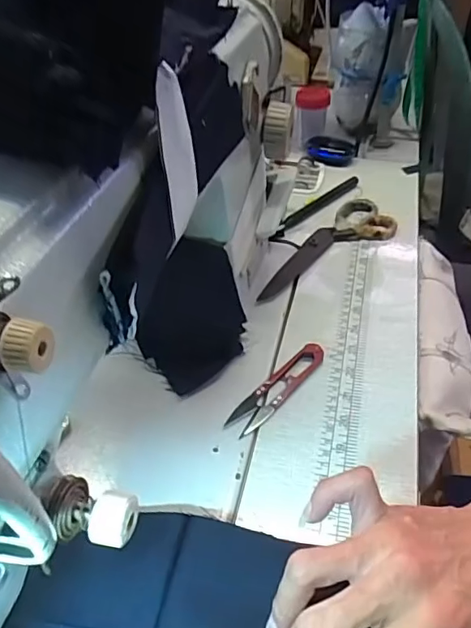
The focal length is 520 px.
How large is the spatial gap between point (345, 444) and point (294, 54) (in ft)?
2.41

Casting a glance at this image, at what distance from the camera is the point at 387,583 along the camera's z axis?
8.71 inches

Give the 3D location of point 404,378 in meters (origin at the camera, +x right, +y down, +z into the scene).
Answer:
(0.135, 0.052, 0.399)

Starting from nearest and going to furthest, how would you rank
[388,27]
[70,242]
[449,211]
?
[70,242] → [388,27] → [449,211]

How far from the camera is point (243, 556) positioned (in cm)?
28.9

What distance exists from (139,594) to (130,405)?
13.4 centimetres

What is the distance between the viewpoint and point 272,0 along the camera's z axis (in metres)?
0.87

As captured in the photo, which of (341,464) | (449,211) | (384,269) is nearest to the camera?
(341,464)

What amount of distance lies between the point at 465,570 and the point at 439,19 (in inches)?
40.75

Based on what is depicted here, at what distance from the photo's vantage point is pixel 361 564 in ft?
0.78

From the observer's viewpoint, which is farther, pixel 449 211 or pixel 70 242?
pixel 449 211

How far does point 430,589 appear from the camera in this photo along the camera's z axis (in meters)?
0.22

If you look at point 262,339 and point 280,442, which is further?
point 262,339

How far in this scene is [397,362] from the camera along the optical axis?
1.357ft

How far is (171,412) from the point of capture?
1.234 ft

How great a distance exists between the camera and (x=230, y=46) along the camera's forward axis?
0.37m

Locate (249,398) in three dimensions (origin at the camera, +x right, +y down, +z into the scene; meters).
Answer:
(0.011, 0.065, 0.386)

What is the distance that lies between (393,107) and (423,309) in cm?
37.3

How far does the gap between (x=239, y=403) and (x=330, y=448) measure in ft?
0.25

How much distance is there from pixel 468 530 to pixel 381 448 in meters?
0.10

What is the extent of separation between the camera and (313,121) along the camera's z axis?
778 mm

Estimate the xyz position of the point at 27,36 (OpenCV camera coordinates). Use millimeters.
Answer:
(-60, -79, 166)

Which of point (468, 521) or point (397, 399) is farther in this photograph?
point (397, 399)
